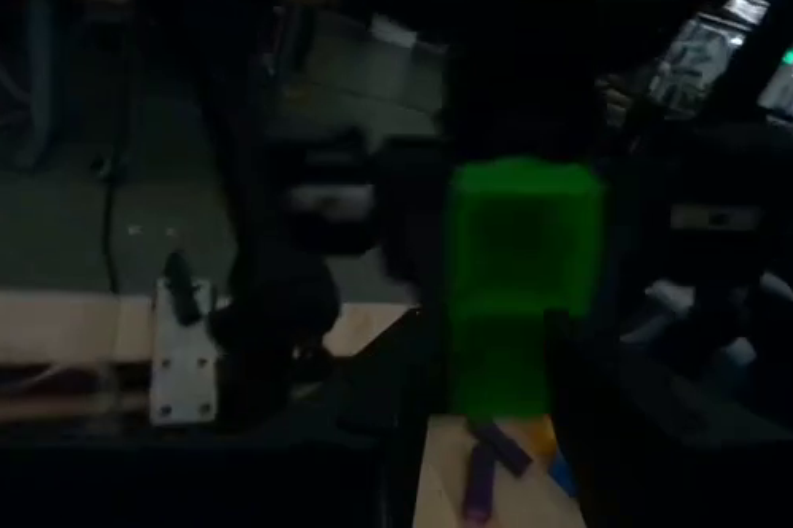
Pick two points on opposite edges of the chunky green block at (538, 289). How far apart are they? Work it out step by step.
Real size ≈ 2.9 cm
Edge pixels: (448, 285), (591, 292)
Size in the image = sqrt((591 - 448)^2 + (292 - 285)^2) = 143 px
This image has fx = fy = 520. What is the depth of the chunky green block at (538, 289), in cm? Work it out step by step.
Distance from the camera = focal length * real size / size in the image = 520 * 2.9 / 143 = 10.5 cm
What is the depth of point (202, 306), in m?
0.526
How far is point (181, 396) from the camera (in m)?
0.432
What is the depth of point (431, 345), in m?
0.092
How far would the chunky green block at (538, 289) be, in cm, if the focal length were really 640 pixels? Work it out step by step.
Distance from the camera = focal length * real size / size in the image = 640 * 2.9 / 143 = 13.0 cm
